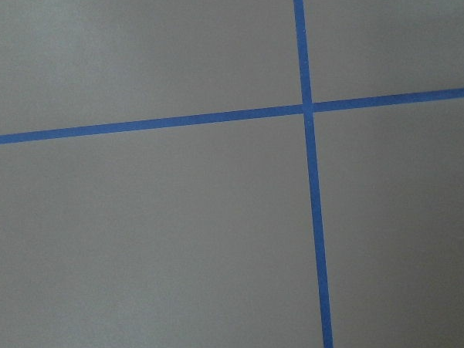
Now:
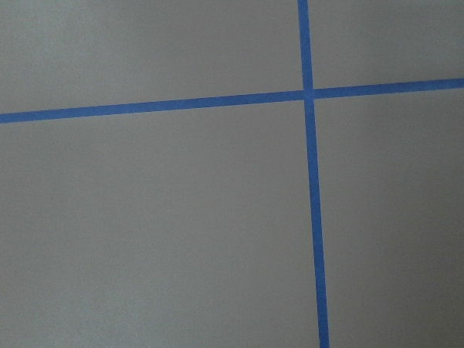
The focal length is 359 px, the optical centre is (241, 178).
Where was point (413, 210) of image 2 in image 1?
[413, 219]
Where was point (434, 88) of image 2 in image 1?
[430, 99]
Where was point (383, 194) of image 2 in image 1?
[383, 203]
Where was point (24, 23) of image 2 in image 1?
[36, 47]
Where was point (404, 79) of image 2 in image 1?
[401, 91]
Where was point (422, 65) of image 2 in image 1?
[418, 77]
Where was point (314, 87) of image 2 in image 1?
[313, 101]
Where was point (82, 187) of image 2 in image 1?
[93, 202]
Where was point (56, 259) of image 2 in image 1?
[69, 271]
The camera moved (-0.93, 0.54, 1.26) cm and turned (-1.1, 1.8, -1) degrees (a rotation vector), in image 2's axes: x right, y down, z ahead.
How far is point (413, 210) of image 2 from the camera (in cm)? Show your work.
Same point in image 1: (413, 219)
Lens distortion: small
With the camera's turn undone = (413, 219) rotated by (1.1, -1.8, 1) degrees = (398, 214)
Disparity in x = 398 − 413 = -15 px
Pixels from centre = 398 − 241 = 157 px
Depth = (focal length × move right − pixels from centre × move ahead) / disparity = (359 × (-0.93) − 157 × 1.26) / (-15) = (-333.87 − 197.82) / (-15) = -531.69 / (-15) = 35.4 cm
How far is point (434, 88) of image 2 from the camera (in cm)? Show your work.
Same point in image 1: (430, 99)
Lens distortion: small
With the camera's turn undone = (430, 99) rotated by (1.1, -1.8, 1) degrees = (418, 96)
Disparity in x = 418 − 434 = -16 px
Pixels from centre = 418 − 241 = 177 px
Depth = (focal length × move right − pixels from centre × move ahead) / disparity = (359 × (-0.93) − 177 × 1.26) / (-16) = (-333.87 − 223.02) / (-16) = -556.89 / (-16) = 34.8 cm
